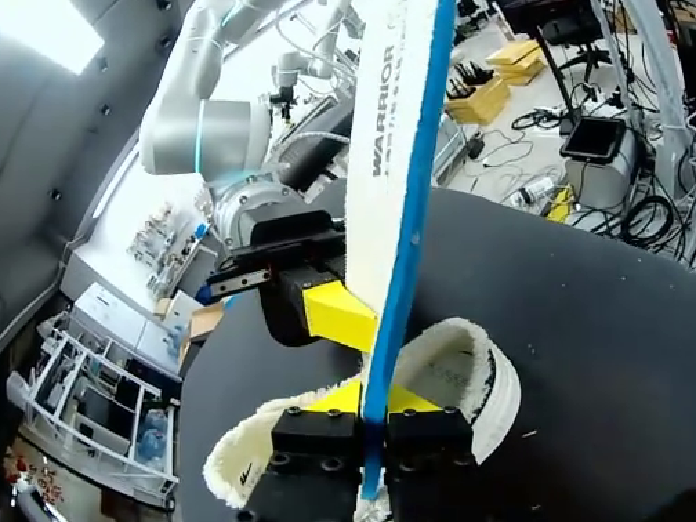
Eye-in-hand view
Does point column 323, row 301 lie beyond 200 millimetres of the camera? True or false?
false
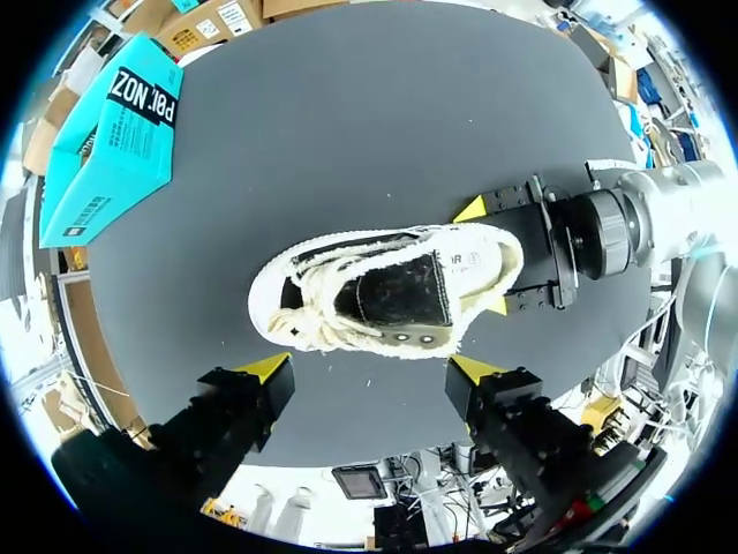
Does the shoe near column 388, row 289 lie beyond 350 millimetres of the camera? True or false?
false
